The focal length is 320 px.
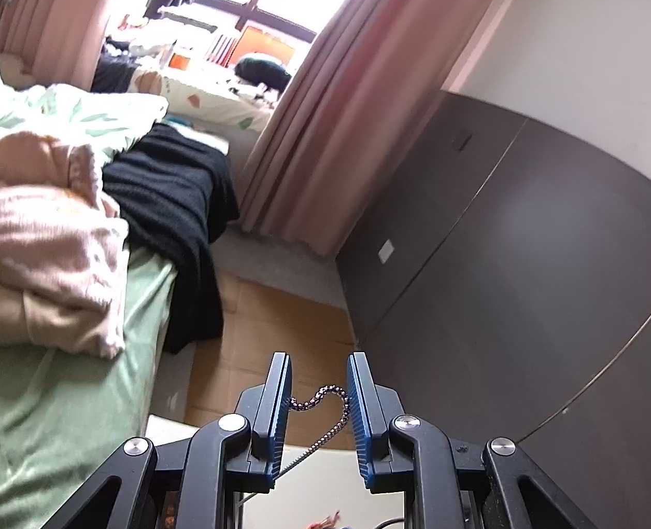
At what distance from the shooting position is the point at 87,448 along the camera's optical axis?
0.265 metres

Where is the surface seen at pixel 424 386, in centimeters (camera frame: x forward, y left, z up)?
(95.8, -32.8, -39.5)

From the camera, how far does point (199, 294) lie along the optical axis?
81.1 centimetres

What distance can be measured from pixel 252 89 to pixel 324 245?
0.939 m

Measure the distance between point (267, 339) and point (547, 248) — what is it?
101.0 centimetres

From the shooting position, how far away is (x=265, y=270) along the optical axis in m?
1.518

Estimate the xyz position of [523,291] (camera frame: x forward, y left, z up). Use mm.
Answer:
(751, -544, -67)

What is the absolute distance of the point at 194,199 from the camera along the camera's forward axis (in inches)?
32.57

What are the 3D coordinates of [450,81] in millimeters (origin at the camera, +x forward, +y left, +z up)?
(1349, -639, 941)

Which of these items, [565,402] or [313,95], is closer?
[565,402]

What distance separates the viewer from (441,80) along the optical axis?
1.333 m

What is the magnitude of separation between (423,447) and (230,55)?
7.820 ft

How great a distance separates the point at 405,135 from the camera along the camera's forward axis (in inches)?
58.41

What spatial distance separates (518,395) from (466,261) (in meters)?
0.481

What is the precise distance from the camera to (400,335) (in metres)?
1.171

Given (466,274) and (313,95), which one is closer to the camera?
(466,274)

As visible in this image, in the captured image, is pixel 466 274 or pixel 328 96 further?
pixel 328 96

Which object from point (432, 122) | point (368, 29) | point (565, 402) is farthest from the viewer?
point (432, 122)

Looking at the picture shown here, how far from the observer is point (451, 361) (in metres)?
0.901

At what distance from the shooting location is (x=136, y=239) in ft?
1.877

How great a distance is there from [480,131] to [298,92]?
794 millimetres

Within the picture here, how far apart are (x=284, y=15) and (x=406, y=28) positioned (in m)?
1.246

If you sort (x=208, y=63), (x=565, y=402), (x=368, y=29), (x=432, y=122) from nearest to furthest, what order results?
(x=565, y=402) < (x=368, y=29) < (x=432, y=122) < (x=208, y=63)
